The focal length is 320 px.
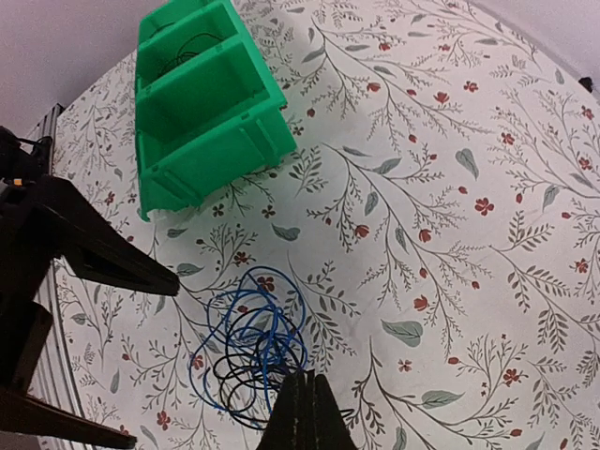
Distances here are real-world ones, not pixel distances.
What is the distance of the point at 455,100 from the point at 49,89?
78.1cm

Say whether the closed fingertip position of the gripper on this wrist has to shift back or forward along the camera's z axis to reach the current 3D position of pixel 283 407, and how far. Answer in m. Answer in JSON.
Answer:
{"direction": "back", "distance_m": 0.021}

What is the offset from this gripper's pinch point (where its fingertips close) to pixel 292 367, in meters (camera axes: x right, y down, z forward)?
(-0.009, 0.062, 0.144)

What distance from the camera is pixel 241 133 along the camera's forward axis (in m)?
0.255

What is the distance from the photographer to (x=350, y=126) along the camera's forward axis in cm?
30.7

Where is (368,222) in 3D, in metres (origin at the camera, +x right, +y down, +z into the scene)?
(0.057, 0.000, 0.266)

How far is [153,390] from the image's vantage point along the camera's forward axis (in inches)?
10.13

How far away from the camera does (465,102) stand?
11.15 inches

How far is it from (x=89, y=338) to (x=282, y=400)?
33.8 centimetres

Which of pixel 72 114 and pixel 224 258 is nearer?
pixel 224 258

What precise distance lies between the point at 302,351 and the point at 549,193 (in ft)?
0.846

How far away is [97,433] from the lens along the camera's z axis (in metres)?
0.085

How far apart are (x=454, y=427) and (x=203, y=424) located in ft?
0.680

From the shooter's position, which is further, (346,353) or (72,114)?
(72,114)

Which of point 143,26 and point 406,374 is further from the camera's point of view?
point 143,26

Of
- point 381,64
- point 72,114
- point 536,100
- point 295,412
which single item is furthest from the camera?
point 72,114

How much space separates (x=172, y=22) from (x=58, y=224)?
0.465 meters

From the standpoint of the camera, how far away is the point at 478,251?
231mm

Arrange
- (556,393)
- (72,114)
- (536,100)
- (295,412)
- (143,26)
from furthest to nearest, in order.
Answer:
(72,114) → (143,26) → (536,100) → (556,393) → (295,412)

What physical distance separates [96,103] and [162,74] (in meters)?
0.202

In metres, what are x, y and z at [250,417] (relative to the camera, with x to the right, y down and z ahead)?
(-0.042, 0.161, 0.228)

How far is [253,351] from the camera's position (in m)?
0.249

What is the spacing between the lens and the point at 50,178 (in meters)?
0.124

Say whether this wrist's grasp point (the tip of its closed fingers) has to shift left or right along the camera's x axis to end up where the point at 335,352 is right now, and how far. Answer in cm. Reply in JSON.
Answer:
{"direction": "right", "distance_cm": 2.5}

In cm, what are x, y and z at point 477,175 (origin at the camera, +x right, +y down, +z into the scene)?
(15.7, -4.2, 25.3)

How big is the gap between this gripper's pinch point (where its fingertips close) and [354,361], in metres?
0.149

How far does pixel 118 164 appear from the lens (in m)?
0.387
